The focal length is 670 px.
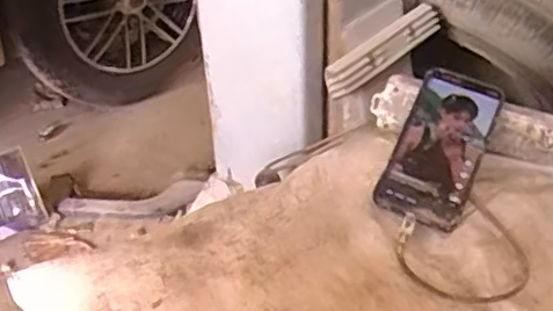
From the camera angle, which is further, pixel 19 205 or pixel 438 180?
pixel 19 205

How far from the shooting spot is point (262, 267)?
556mm

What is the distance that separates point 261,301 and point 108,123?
1169 millimetres

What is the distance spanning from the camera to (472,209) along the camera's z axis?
1.923ft

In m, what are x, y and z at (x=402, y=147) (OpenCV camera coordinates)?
(0.113, -0.007, 0.607)

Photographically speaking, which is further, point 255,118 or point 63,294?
point 255,118

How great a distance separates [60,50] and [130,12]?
0.179m

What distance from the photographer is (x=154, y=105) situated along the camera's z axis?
1.651m

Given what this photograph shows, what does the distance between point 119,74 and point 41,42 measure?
216 mm

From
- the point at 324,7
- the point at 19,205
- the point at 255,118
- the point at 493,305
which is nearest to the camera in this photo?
the point at 493,305

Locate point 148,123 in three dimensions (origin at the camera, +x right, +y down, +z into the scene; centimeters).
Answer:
(-30.4, -7.6, 160.8)

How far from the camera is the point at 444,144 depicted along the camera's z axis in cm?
60.7

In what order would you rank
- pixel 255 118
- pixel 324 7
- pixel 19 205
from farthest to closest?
pixel 19 205
pixel 255 118
pixel 324 7

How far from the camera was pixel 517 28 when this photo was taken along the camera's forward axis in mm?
981

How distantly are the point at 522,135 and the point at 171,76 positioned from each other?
113.5cm

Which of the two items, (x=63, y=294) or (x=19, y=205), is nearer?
(x=63, y=294)

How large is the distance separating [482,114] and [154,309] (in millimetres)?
340

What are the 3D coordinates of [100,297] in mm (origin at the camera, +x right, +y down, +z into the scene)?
(-147, 119, 558)

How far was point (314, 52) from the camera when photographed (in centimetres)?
85.3

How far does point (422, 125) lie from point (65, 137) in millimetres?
1151

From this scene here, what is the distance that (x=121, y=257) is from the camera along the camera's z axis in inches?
23.41

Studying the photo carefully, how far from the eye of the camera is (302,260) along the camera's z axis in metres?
0.559

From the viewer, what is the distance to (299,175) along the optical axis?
2.213 feet
